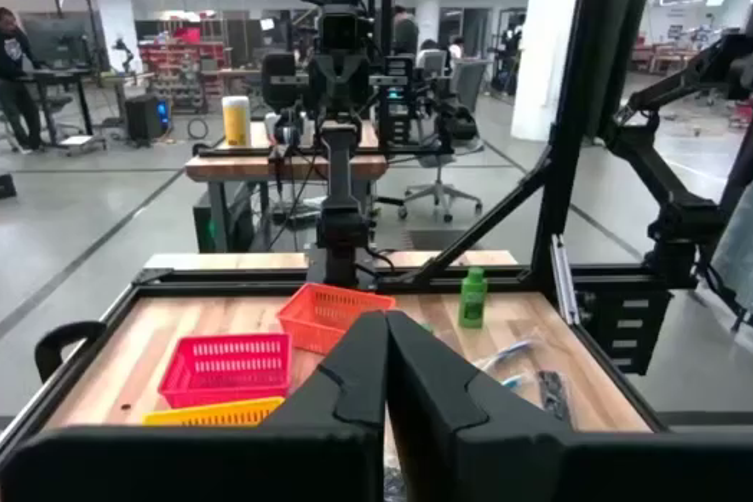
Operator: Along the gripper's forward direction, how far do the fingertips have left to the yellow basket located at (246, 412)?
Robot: About 13 inches.
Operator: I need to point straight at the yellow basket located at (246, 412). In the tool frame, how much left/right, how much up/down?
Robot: 5 inches to the left / 11 inches down.
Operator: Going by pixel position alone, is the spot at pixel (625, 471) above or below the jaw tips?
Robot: Below.
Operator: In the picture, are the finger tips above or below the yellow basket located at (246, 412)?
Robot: Above.
